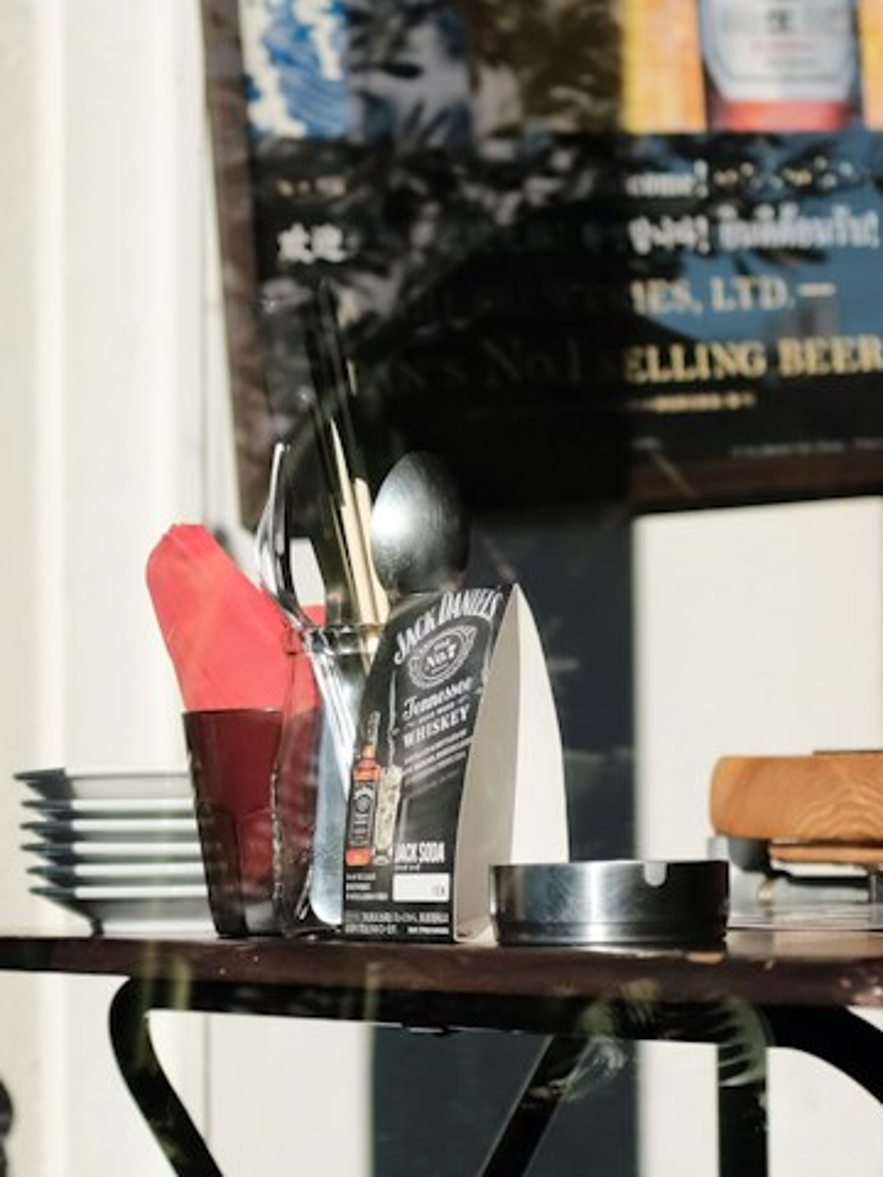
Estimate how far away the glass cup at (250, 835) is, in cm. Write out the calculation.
Edge pixels: (246, 707), (271, 936)
Real span ≈ 11.1 cm
Span in pixels = sqrt((271 - 246)^2 + (936 - 707)^2) = 230 px
Focal length ≈ 3090 px
Depth = focal length * real span / span in pixels = 3090 * 11.1 / 230 = 149.1 cm
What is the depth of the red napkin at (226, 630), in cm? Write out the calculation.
Edge pixels: (195, 523), (252, 710)
Real span ≈ 9.7 cm
Span in pixels = sqrt((252 - 195)^2 + (710 - 523)^2) = 195 px
Depth = focal length * real span / span in pixels = 3090 * 9.7 / 195 = 153.7 cm
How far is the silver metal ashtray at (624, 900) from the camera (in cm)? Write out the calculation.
Edge pixels: (491, 906), (729, 906)
Real span ≈ 10.2 cm
Span in pixels = 729 - 491 = 238 px
Depth = focal length * real span / span in pixels = 3090 * 10.2 / 238 = 132.4 cm
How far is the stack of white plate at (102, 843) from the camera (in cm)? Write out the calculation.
Edge pixels: (21, 853), (200, 853)
Real span ≈ 8.8 cm
Span in pixels = 200 - 21 = 179 px
Depth = focal length * real span / span in pixels = 3090 * 8.8 / 179 = 151.9 cm
